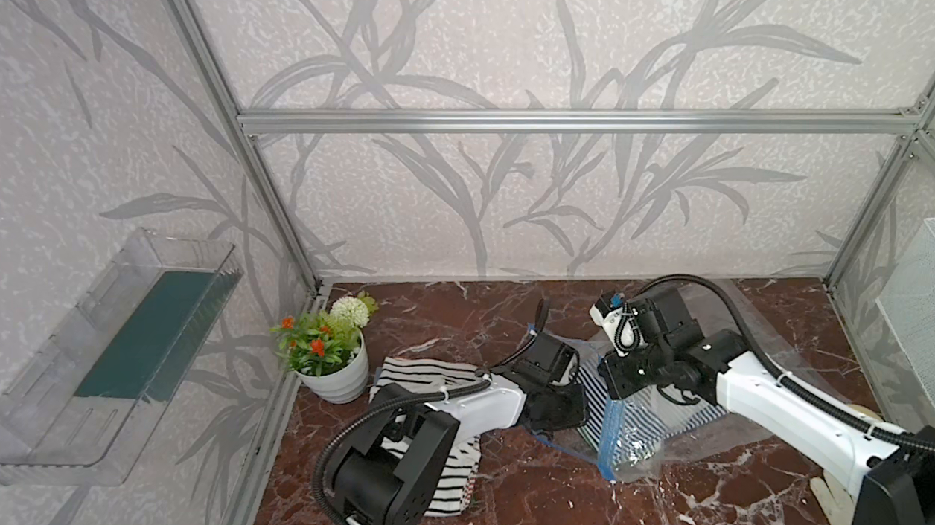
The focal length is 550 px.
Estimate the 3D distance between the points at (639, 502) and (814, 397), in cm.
45.6
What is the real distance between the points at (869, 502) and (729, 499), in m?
0.47
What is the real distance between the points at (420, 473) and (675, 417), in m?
0.59
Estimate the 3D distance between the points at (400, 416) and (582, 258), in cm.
73.9
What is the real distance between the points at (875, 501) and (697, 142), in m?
0.75
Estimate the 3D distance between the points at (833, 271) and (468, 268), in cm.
83.0
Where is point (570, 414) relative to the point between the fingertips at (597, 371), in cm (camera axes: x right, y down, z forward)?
-4.2, 7.1, 1.6
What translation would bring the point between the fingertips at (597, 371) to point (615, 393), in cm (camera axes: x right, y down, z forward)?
1.6, 2.3, -10.8
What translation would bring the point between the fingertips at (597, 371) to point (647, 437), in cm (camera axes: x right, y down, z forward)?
9.5, 12.3, 8.9
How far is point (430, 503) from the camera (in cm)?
56.3
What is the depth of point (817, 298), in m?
1.21
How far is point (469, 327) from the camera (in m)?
1.16
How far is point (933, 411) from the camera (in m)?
0.79
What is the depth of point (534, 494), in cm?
91.9
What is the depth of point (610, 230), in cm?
118.4
